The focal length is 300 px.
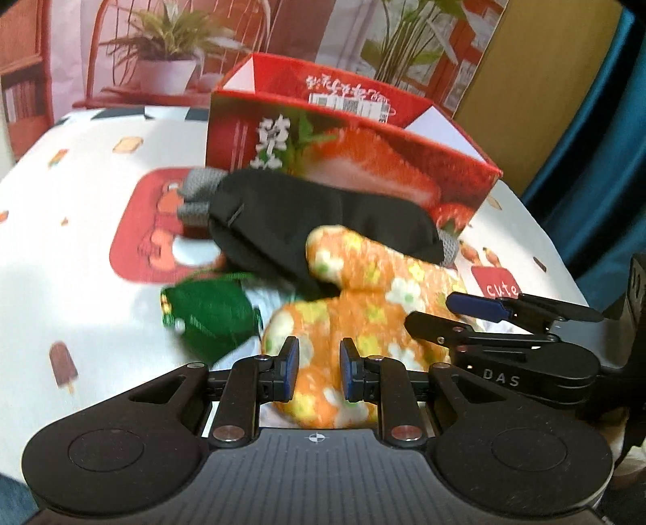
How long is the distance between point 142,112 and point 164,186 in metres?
0.265

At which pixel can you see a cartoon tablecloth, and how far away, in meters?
(80,250), 0.223 meters

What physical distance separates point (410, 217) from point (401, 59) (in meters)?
0.521

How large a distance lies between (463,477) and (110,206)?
35.4 centimetres

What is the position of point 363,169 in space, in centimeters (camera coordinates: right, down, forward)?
(4.3, -9.9, 27.8)

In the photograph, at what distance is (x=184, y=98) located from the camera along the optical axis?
55.9cm

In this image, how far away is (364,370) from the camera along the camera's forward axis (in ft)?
0.344

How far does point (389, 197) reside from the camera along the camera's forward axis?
0.940ft

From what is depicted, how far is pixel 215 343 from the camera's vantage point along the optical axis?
17.9 centimetres

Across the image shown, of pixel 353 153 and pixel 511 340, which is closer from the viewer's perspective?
pixel 511 340

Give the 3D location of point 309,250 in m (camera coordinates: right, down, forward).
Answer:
(-0.007, -0.017, 0.233)

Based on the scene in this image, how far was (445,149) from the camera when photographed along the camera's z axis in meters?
0.258

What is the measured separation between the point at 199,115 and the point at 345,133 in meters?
0.344

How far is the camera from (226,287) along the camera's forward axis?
0.195 meters

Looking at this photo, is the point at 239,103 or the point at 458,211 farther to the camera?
the point at 458,211

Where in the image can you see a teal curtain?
(597, 161)

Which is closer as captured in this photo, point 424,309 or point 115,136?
point 424,309

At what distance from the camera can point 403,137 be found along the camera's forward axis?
9.90 inches

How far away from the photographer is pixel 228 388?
0.262 feet
